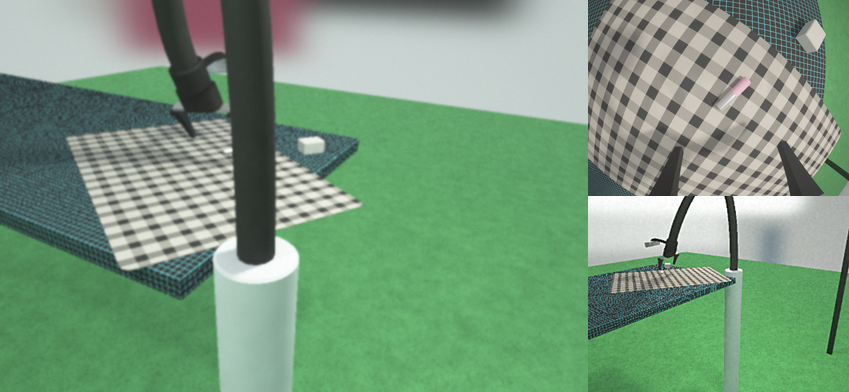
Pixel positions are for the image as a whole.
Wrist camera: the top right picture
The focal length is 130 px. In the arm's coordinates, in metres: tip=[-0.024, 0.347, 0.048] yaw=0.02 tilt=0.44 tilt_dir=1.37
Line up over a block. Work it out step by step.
Block: at (811, 36)
Where the gripper would land: (725, 131)
Offset right in the image ≈ 0.113 m
Offset up in the image ≈ 0.118 m
Image right, in the arm's axes = (cos(yaw), sin(yaw)) = (cos(0.02), sin(0.02)) = (1.000, 0.020)
Image up, in the arm's axes = (-sin(yaw), cos(yaw)) = (-0.020, 1.000)
Move = offset right × image right + offset up × image up = 0.113 × (1.000, 0.020) + 0.118 × (-0.020, 1.000) = (0.111, 0.120) m
New position = tip + move = (-0.024, 0.347) + (0.111, 0.120) = (0.087, 0.467) m
Length of the move = √(0.111² + 0.120²) = 0.163 m
Lined up before the move (within 0.02 m)? 0.163 ≥ 0.02, so no
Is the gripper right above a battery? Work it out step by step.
Battery: at (733, 94)
Where the gripper would land: (725, 131)
Offset right in the image ≈ 0.008 m
Offset up in the image ≈ 0.046 m
Image right, in the arm's axes = (cos(yaw), sin(yaw)) = (cos(0.02), sin(0.02)) = (1.000, 0.020)
Image up, in the arm's axes = (-sin(yaw), cos(yaw)) = (-0.020, 1.000)
Move = offset right × image right + offset up × image up = 0.008 × (1.000, 0.020) + 0.046 × (-0.020, 1.000) = (0.007, 0.046) m
New position = tip + move = (-0.024, 0.347) + (0.007, 0.046) = (-0.017, 0.393) m
Length of the move = √(0.007² + 0.046²) = 0.047 m
Lined up (within 0.02 m)? 0.047 ≥ 0.02, so no
